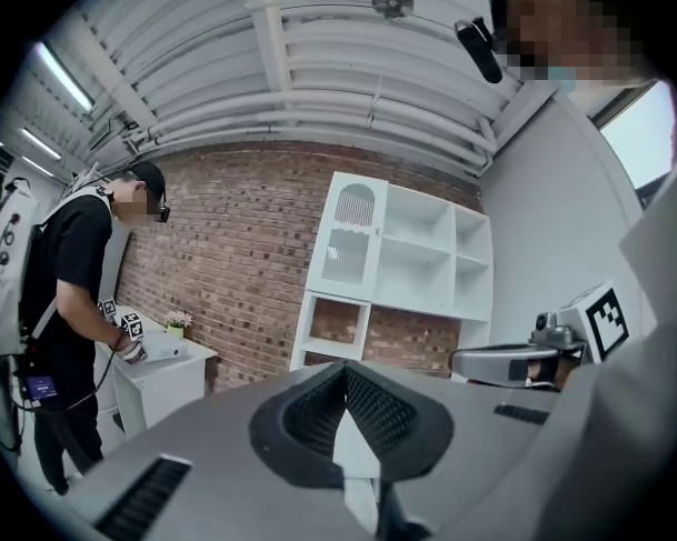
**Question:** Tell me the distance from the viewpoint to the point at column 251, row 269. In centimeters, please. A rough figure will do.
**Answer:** 95 cm

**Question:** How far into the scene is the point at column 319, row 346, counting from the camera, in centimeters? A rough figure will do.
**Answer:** 69 cm

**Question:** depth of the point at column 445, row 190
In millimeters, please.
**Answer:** 1102 mm

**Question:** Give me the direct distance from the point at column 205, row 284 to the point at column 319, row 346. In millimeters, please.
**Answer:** 845 mm

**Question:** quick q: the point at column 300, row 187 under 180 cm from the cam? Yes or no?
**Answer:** Yes

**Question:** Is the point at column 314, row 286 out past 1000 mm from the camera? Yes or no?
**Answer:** No

